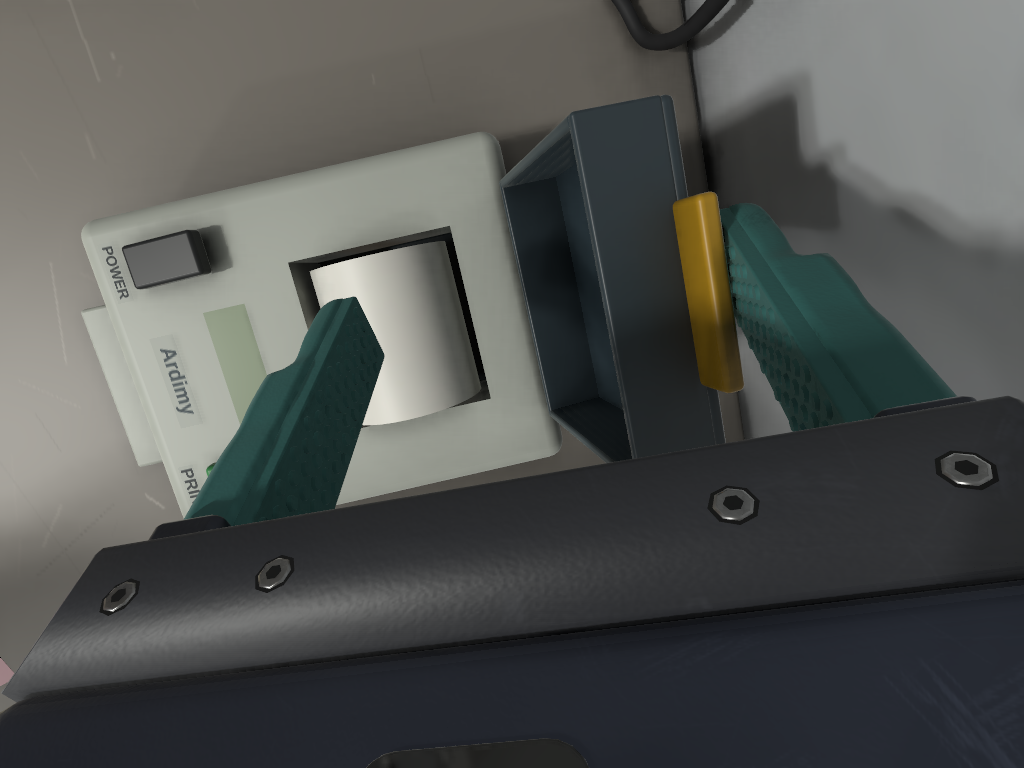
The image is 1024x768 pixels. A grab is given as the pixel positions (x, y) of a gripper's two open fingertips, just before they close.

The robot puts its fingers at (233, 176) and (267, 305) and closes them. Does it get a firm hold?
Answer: No

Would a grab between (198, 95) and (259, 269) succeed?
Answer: No

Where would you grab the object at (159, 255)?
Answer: [[154, 205], [187, 312]]

